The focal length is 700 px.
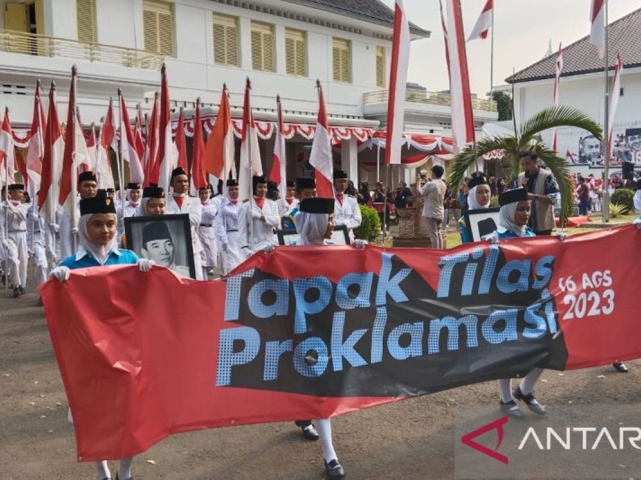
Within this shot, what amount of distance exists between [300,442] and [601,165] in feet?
135

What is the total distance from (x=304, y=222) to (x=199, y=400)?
1633mm

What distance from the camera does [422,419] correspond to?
5.55 meters

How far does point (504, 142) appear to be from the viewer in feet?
38.5

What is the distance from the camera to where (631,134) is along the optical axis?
4166cm

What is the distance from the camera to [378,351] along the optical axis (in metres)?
4.79

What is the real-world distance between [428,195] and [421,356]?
31.5ft

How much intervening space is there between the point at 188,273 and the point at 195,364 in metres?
2.17

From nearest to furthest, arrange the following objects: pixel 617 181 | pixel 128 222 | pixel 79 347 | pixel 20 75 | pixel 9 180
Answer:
1. pixel 79 347
2. pixel 128 222
3. pixel 9 180
4. pixel 20 75
5. pixel 617 181

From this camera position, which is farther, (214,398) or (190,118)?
(190,118)

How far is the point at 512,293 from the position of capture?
17.4 feet

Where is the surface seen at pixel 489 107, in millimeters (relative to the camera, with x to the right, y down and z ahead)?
(8978, -7051, 36943)

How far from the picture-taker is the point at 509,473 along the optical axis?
441cm

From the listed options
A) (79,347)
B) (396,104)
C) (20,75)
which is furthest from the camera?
(20,75)

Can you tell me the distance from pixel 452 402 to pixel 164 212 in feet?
12.9

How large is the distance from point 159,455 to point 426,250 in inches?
94.9

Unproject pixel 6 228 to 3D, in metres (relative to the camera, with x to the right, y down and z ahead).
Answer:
(-5.75, -0.21, 12.85)

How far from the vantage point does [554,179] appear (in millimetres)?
9706

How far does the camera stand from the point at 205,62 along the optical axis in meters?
25.9

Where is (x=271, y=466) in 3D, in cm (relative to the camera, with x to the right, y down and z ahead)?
(-33, 153, 470)

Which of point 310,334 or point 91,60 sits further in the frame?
point 91,60

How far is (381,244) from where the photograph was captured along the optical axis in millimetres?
18209

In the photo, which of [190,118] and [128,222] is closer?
[128,222]
